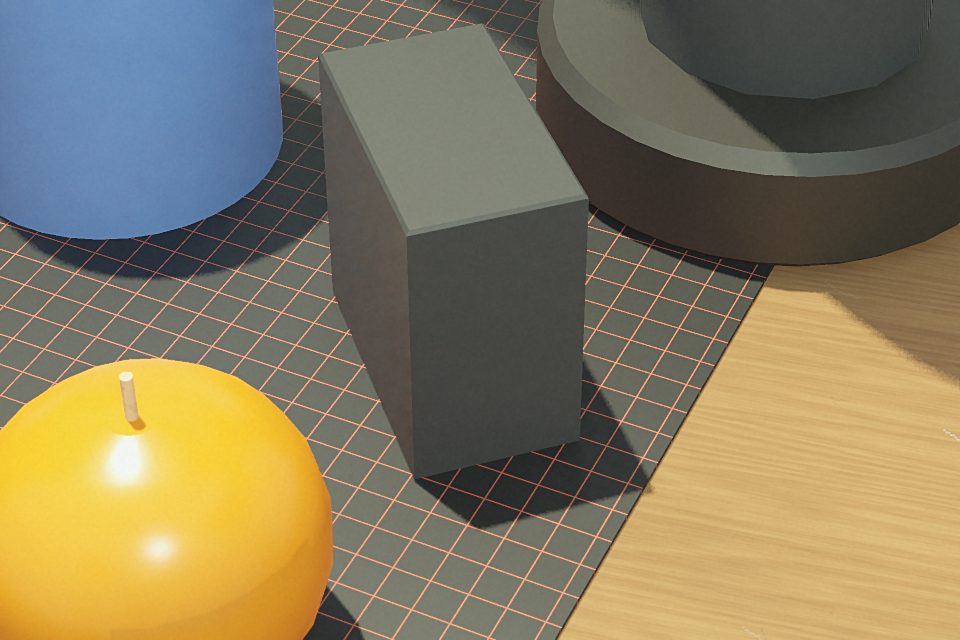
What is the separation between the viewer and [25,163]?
533mm

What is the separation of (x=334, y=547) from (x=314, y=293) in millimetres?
85

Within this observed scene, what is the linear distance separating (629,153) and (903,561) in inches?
4.94

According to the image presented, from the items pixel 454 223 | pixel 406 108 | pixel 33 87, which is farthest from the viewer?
pixel 33 87

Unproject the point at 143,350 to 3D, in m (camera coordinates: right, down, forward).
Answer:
(-0.080, 0.007, 0.513)

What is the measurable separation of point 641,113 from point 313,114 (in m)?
0.104

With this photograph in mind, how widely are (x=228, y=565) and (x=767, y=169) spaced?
0.185 m

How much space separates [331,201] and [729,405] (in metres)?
0.104

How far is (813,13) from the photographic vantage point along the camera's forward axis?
51.4cm

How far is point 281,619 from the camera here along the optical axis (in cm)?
40.3

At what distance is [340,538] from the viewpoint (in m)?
0.467

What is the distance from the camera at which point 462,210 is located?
0.439 m

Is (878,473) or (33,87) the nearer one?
(878,473)

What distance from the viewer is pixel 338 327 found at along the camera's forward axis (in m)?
0.519

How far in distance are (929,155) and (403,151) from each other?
0.140 m

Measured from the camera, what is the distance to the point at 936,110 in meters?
0.526

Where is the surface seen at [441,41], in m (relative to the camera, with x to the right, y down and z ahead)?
(-0.009, -0.063, 0.485)

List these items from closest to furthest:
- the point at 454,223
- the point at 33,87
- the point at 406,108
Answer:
the point at 454,223, the point at 406,108, the point at 33,87

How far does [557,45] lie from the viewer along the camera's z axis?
1.801ft

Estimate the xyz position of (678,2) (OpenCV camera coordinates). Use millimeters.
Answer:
(49, -78, 530)

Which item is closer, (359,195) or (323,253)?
(359,195)

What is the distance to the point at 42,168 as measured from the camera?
1.747ft
